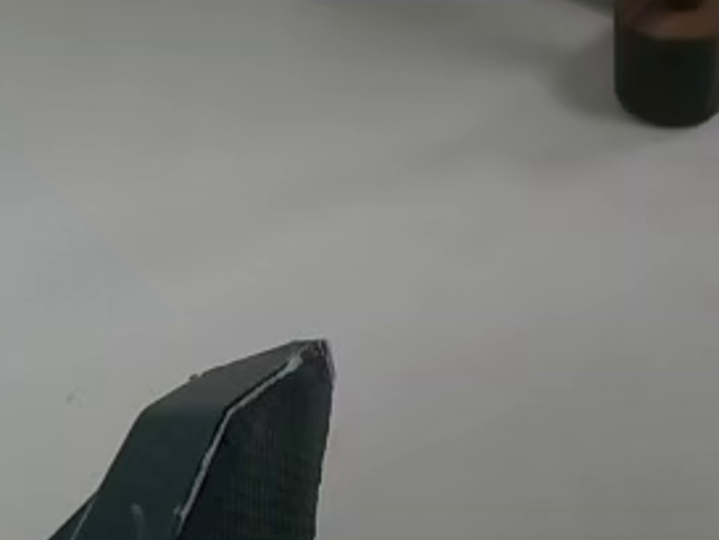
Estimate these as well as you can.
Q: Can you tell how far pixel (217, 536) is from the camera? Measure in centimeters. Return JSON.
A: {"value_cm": 7.3}
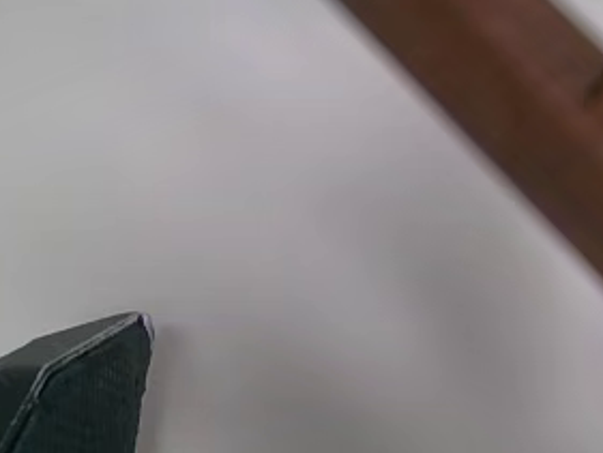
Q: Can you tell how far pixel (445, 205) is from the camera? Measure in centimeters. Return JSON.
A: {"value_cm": 15.0}
